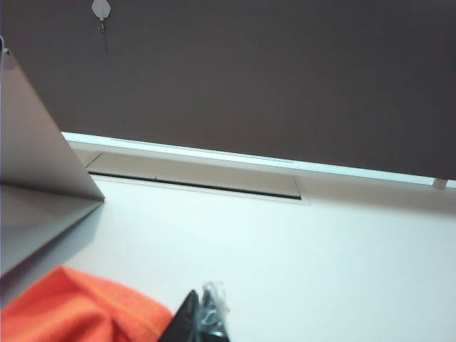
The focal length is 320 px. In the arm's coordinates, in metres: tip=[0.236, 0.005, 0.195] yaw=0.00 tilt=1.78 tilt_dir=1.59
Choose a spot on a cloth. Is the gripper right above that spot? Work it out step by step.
Cloth: at (79, 307)
Where the gripper would land: below the image
Offset right in the image ≈ -0.089 m
Offset up in the image ≈ 0.104 m
Image right, in the arm's axes = (cos(yaw), sin(yaw)) = (cos(0.00), sin(0.00)) = (1.000, 0.000)
Image up, in the arm's axes = (-sin(yaw), cos(yaw)) = (0.000, 1.000)
Move = offset right × image right + offset up × image up = -0.089 × (1.000, 0.000) + 0.104 × (0.000, 1.000) = (-0.089, 0.104) m
Target = tip + move = (0.236, 0.005) + (-0.089, 0.104) = (0.147, 0.109) m
Length of the move = √((-0.089)² + 0.104²) = 0.137 m
Lined up (within 0.02 m)? 0.137 ≥ 0.02, so no
